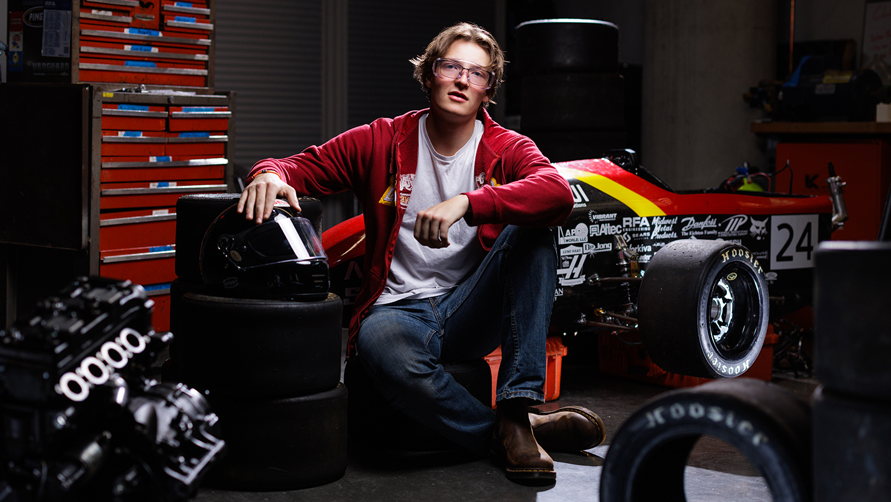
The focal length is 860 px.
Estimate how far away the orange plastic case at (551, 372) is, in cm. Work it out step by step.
Opposite edges: (485, 360), (567, 348)
True size ≈ 30.0 cm
Size in pixels = √((567 - 485)² + (360 - 348)²) = 83 px
Distance = focal length · true size / size in pixels = 860 · 30.0 / 83 = 310.8 cm
